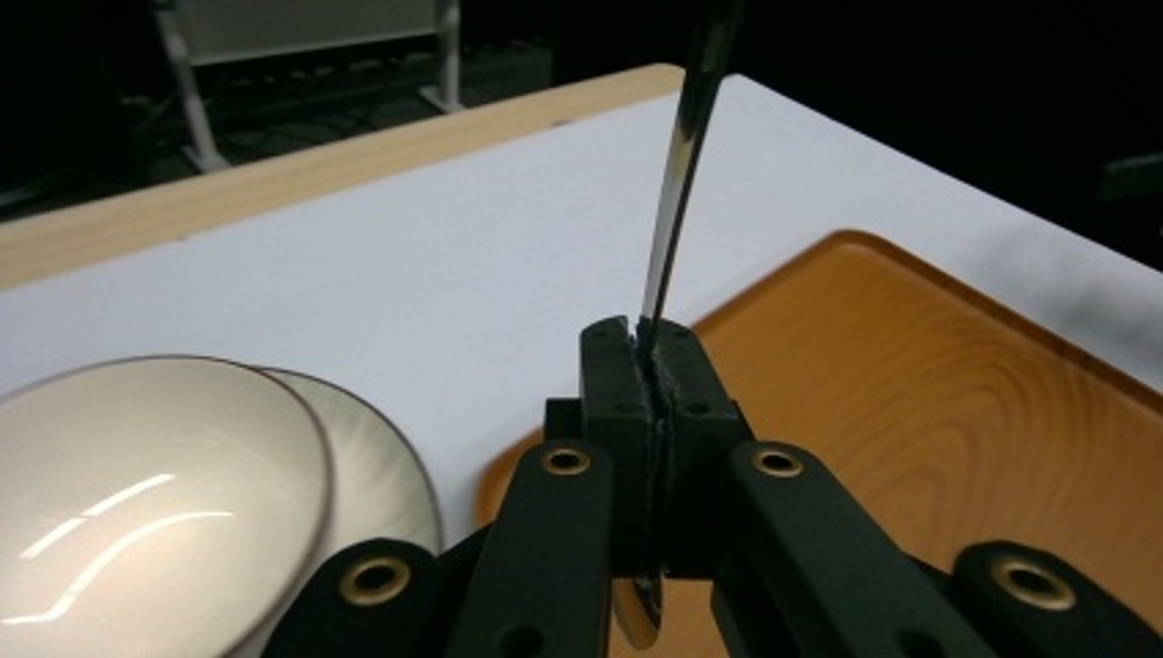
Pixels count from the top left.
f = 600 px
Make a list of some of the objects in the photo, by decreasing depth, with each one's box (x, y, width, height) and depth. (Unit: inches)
1. brown wooden tray: [653, 233, 510, 422]; 13.4 in
2. white plate: [261, 367, 181, 190]; 9.4 in
3. white plate: [0, 356, 332, 299]; 8.3 in

